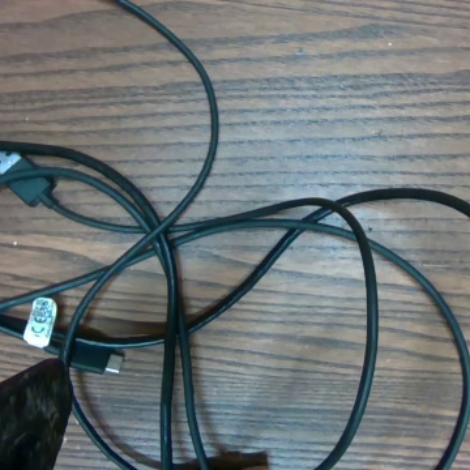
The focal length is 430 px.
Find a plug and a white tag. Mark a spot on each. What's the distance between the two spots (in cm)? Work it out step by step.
Plug: pixel (34, 188), depth ≈ 19.2 cm
White tag: pixel (42, 313), depth ≈ 18.6 cm
Difference across the image ≈ 5.7 cm
Depth difference = 19.2 − 18.6 = 0.6 cm
Straight-line distance = √(difference across the image² + depth difference²) = √(5.7² + 0.6²) = 5.7 cm
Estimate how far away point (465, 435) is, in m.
0.211
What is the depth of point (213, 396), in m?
0.202
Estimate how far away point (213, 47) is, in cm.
20.6
